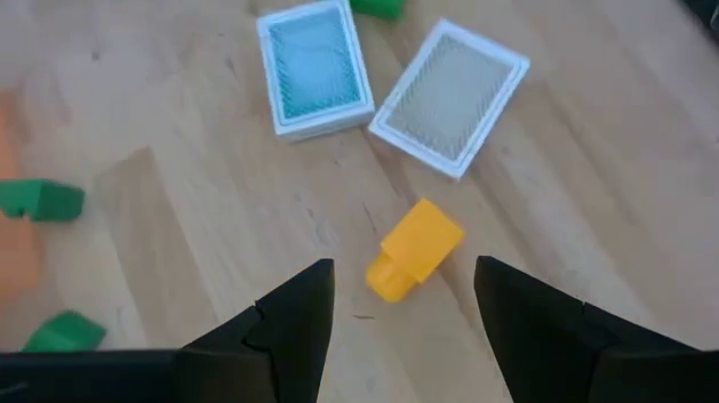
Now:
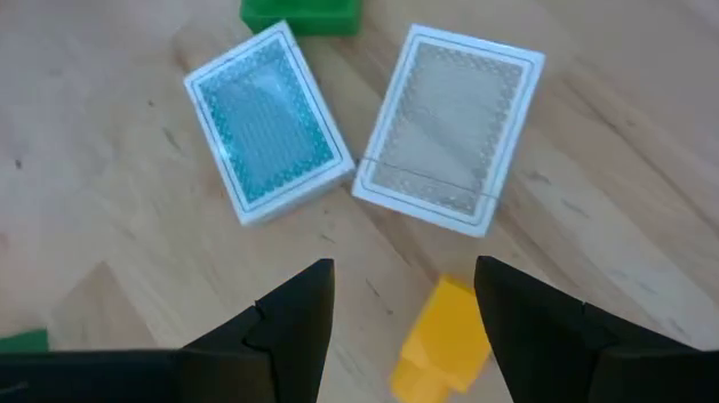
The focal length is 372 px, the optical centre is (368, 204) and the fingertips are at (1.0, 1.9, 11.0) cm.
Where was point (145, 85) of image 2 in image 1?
[220, 20]
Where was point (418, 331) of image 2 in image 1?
[395, 234]
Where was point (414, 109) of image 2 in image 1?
[428, 79]
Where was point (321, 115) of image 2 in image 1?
[358, 68]
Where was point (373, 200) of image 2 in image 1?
[383, 136]
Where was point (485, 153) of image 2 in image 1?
[474, 119]
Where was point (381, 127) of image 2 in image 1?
[401, 85]
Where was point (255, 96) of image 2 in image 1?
[310, 43]
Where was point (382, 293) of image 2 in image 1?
[372, 214]
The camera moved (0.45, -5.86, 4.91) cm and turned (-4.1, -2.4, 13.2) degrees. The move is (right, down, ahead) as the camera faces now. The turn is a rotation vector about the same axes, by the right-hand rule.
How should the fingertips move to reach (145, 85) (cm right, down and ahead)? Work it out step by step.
In image 1: (220, 20)
Lens distortion: small
Corrected for the turn = (220, 20) rotated by (4.1, 2.4, -13.2) degrees = (191, 28)
Parallax in y = 28 - 85 = -57 px
Pixels from centre = 28 - 204 = -176 px
Depth = (focal length × move down - pixels from centre × move ahead) / parallax = (372 × (-5.86) - (-176) × 4.91) / (-57) = (-2179.92 - (-864.16)) / (-57) = -1315.76 / (-57) = 23.1 cm
Right of the camera ≈ -14.0 cm
Down from the camera ≈ -7.6 cm
Offset = (right, down, depth) - fingertips = (-14.0, -7.6, 23.1) - (1.0, 1.9, 11.0) = (-15.0, -9.5, 12.1) cm
Would the fingertips close on that exact spot? no
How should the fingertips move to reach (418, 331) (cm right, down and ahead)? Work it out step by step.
In image 1: (395, 234)
Lens distortion: small
Corrected for the turn = (395, 234) rotated by (4.1, 2.4, -13.2) degrees = (414, 199)
Parallax in y = 199 - 331 = -132 px
Pixels from centre = 199 - 204 = -5 px
Depth = (focal length × move down - pixels from centre × move ahead) / parallax = (372 × (-5.86) - (-5) × 4.91) / (-132) = (-2179.92 - (-24.55)) / (-132) = -2155.37 / (-132) = 16.3 cm
Right of the camera = (x - centre x) × depth / focal length = (418 - 368) × 16.3 / 372 = 2.2 cm
Down from the camera = (y - centre y) × depth / focal length = (331 - 204) × 16.3 / 372 = 5.6 cm
Offset = (right, down, depth) - fingertips = (2.2, 5.6, 16.3) - (1.0, 1.9, 11.0) = (1.2, 3.7, 5.3) cm
Would the fingertips close on that exact spot? no
